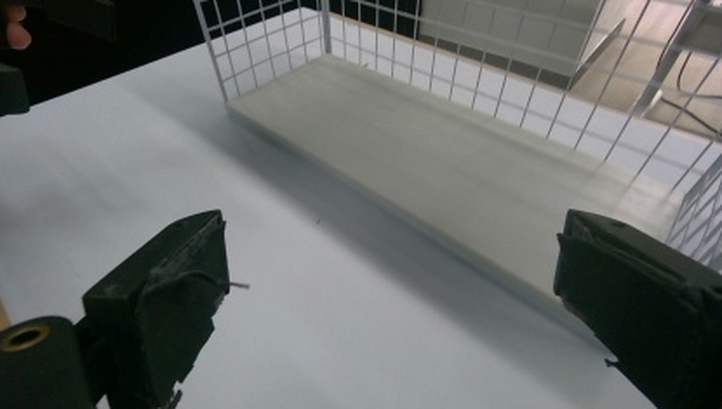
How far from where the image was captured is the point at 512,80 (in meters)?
0.436

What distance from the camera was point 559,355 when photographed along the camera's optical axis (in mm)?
222

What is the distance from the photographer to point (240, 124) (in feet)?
1.287

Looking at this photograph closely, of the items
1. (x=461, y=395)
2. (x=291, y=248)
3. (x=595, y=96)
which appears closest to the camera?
(x=461, y=395)

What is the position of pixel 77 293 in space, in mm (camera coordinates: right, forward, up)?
(-197, 259, -62)

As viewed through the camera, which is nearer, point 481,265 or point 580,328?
point 580,328

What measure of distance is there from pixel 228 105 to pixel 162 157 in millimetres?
86

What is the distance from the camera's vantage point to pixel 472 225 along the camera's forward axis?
0.893 ft

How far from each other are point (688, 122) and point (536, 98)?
5.136ft

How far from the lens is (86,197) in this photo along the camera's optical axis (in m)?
0.323

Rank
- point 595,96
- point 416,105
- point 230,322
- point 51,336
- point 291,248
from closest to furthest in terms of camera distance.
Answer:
point 51,336 < point 230,322 < point 291,248 < point 416,105 < point 595,96

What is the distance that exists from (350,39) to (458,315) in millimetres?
416

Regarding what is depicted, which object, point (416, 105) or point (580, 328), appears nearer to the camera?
point (580, 328)

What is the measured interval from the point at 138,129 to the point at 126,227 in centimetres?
14.2

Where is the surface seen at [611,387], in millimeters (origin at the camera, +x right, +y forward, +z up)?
(139, 210, -102)

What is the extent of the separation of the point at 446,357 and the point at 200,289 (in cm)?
18.4

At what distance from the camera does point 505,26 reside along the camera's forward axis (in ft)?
5.342

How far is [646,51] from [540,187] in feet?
6.957

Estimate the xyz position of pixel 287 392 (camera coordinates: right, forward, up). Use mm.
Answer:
(-41, 212, -106)

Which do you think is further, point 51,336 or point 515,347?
point 515,347

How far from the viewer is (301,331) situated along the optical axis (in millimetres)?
237

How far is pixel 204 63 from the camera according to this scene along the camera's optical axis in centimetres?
49.2

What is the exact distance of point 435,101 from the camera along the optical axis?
0.385 metres
